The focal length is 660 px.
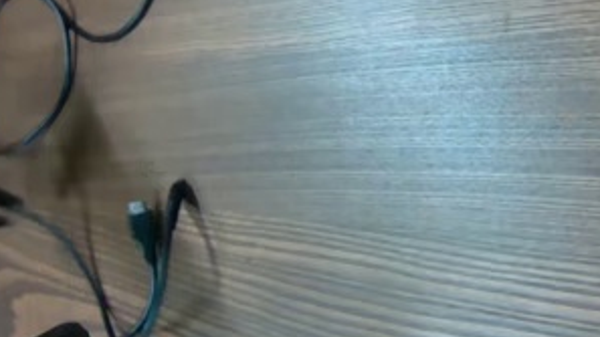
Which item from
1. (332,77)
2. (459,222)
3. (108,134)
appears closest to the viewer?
(459,222)

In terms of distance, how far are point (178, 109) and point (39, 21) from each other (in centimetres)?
24.0

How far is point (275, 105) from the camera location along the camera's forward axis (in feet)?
1.574

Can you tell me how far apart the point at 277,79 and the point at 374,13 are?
0.093 m

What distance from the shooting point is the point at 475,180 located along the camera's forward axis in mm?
373

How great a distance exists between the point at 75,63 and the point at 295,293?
1.093ft

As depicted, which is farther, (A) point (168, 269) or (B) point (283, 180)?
(A) point (168, 269)

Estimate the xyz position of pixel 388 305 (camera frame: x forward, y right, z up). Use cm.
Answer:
(41.2, 5.7, -8.5)

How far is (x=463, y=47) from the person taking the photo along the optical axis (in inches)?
14.90

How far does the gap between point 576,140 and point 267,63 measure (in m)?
0.237

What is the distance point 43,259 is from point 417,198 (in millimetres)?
418

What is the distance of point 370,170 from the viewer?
0.422m

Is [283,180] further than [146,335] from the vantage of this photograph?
No

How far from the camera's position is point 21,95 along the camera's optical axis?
2.344ft

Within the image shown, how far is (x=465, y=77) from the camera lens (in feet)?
1.238

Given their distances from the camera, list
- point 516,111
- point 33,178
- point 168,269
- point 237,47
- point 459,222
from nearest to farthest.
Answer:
point 516,111 → point 459,222 → point 237,47 → point 168,269 → point 33,178

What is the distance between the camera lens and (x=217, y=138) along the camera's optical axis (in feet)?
1.704

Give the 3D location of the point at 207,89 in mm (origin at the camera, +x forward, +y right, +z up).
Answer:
(528, -69, 62)

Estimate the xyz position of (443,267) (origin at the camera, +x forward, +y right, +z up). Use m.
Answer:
(0.386, 0.086, -0.059)

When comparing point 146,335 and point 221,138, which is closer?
point 221,138

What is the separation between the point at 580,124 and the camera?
0.331 metres

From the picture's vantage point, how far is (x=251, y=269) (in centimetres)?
49.2

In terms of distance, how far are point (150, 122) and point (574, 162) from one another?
0.361 meters
